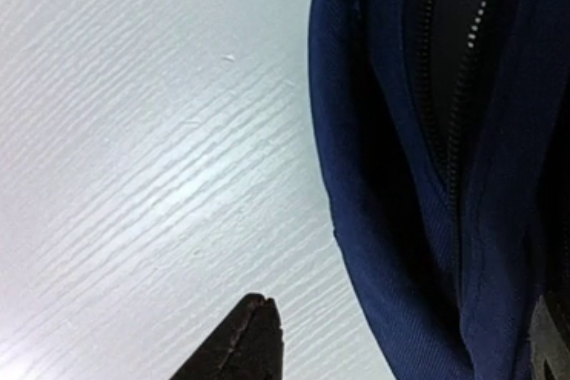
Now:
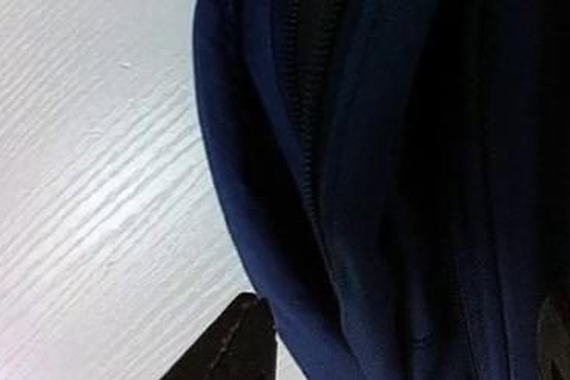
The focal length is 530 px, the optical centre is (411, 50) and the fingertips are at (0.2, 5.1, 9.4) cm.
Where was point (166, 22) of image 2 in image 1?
[272, 17]
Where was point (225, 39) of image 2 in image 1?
[350, 35]
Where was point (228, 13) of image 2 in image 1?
[354, 10]
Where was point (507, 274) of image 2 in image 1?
out of view
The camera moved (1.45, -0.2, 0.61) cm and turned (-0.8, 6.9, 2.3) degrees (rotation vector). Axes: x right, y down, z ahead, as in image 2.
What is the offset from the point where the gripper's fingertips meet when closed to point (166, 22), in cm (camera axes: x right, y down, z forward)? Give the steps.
In image 1: (272, 17)
Lens distortion: too large to triangulate
Depth by eye ≈ 18.3 cm
Right of the camera ≈ -9.1 cm
Down from the camera ≈ -1.0 cm
Offset = (right, down, depth) − fingertips = (-9.1, -1.0, 18.3) − (0.2, 5.1, 9.4) = (-9.3, -6.1, 8.9) cm
Would closing now pinch that exact spot? no
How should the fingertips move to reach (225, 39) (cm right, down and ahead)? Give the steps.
In image 1: (350, 35)
Lens distortion: too large to triangulate
Depth by eye ≈ 13.2 cm
Right of the camera ≈ -4.8 cm
Down from the camera ≈ -0.3 cm
Offset = (right, down, depth) − fingertips = (-4.8, -0.3, 13.2) − (0.2, 5.1, 9.4) = (-5.0, -5.4, 3.8) cm
Would closing now pinch that exact spot? no
